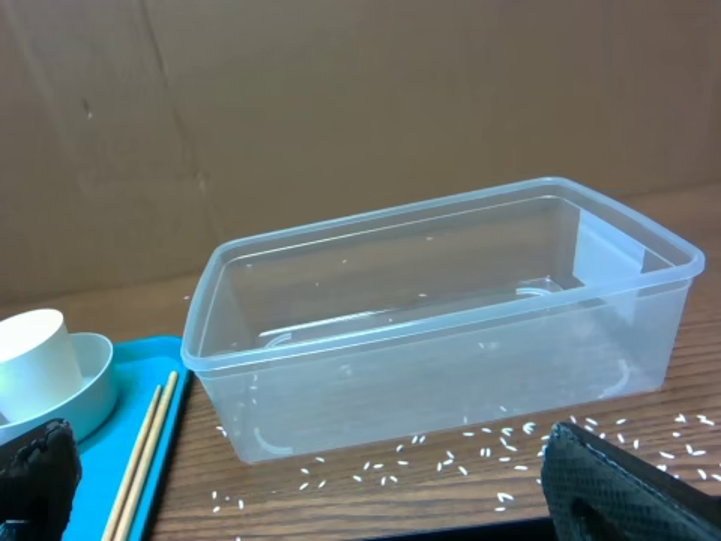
I need the distance from the fingertips to the teal tray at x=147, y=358. (Unit: cm)

~42.0 centimetres

is the small white cup more right than the gripper fingers

No

